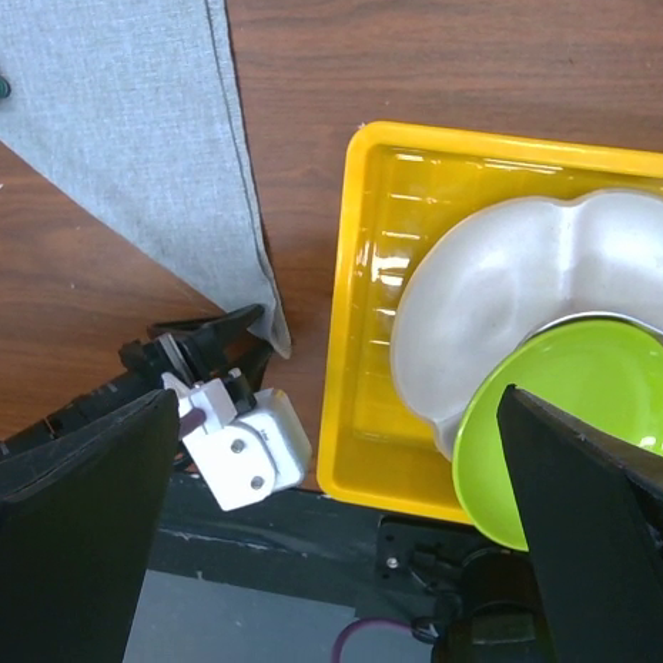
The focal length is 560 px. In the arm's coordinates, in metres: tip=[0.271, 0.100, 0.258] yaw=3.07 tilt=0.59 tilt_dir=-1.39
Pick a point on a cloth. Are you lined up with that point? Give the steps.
Cloth: pixel (123, 110)
Where the gripper would land: (400, 248)
Error right in the picture ≈ -0.191 m
Error up in the picture ≈ 0.090 m
Picture right, in the arm's axes = (cos(yaw), sin(yaw)) = (cos(3.07), sin(3.07)) = (-0.997, 0.072)
Picture up, in the arm's axes = (-sin(yaw), cos(yaw)) = (-0.072, -0.997)
Move = error right × picture right + error up × picture up = -0.191 × (-0.997, 0.072) + 0.090 × (-0.072, -0.997) = (0.184, -0.103) m
Target = tip + move = (0.271, 0.100) + (0.184, -0.103) = (0.455, -0.003) m
Length of the move = √(0.184² + (-0.103)²) = 0.211 m
Lined up (within 0.02 m)? 0.211 ≥ 0.02, so no
